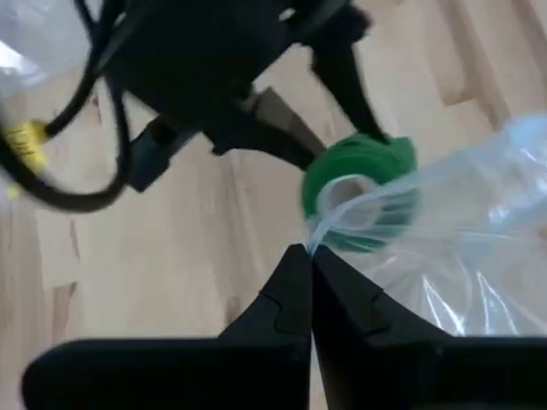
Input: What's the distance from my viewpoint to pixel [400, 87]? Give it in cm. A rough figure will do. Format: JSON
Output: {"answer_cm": 31}
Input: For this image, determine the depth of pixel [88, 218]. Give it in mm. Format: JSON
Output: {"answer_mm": 357}
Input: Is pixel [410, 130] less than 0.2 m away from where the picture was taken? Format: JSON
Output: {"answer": false}
